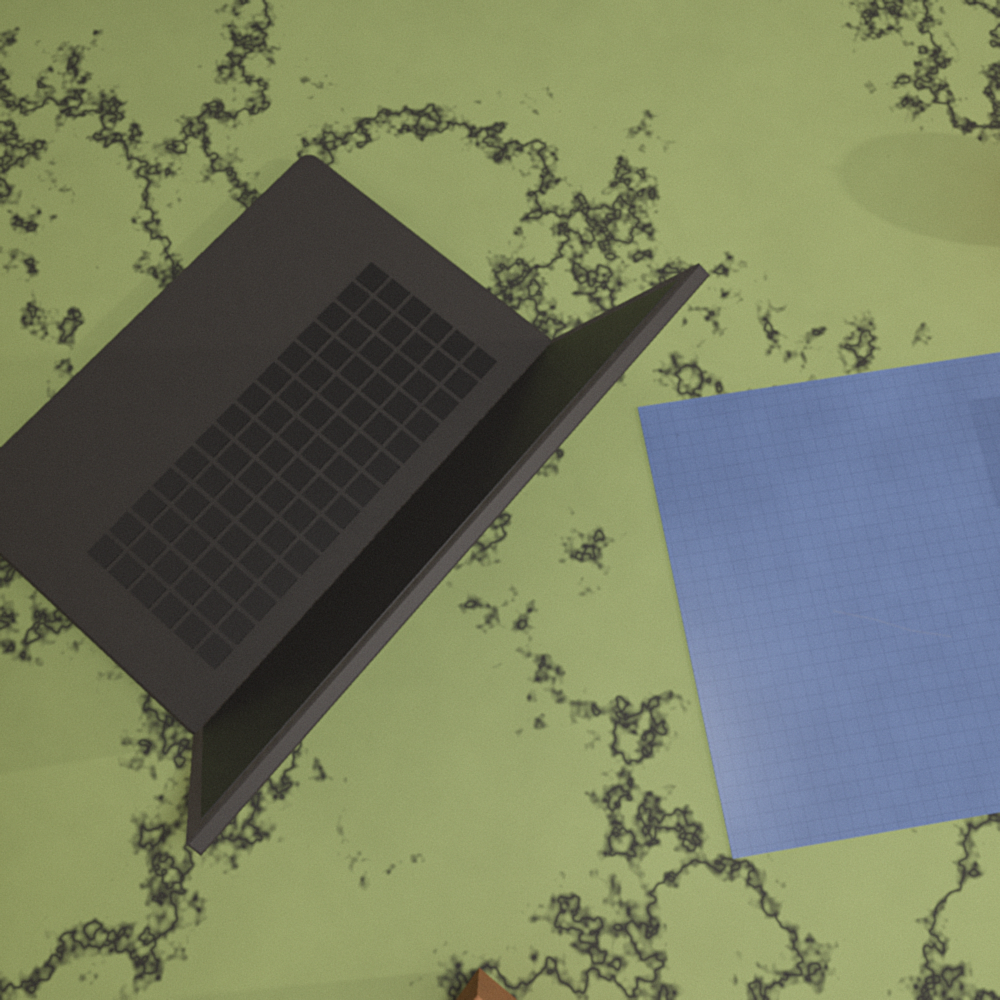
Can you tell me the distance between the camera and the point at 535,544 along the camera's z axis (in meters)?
0.637

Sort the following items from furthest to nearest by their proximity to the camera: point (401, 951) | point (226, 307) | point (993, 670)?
point (226, 307), point (993, 670), point (401, 951)

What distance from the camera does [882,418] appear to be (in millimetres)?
660

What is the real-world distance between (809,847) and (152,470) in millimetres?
464

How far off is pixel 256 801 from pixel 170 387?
0.879ft

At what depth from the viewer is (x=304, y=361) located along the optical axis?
0.655 m

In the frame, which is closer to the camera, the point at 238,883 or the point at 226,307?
the point at 238,883

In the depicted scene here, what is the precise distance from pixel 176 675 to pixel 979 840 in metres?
0.489

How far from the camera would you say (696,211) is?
2.298 feet

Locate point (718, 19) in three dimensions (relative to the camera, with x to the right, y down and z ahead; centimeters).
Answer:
(16.2, -35.7, 74.3)

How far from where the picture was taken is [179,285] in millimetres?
670

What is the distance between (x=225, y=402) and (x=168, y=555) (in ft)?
0.345

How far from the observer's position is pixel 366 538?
62.5 centimetres

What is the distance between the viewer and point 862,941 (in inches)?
22.73

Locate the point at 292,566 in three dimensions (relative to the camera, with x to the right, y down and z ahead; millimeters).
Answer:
(-129, 41, 619)

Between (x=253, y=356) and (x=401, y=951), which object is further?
(x=253, y=356)

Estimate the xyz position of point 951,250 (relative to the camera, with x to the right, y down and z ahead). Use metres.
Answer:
(0.313, -0.173, 0.694)

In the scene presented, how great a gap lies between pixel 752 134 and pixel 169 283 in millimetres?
422

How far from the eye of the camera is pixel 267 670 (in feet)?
1.824

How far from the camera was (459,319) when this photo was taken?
665 millimetres

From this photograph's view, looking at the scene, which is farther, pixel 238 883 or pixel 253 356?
pixel 253 356

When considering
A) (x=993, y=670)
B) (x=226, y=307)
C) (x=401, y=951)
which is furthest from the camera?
(x=226, y=307)

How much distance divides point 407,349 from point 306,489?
114 mm
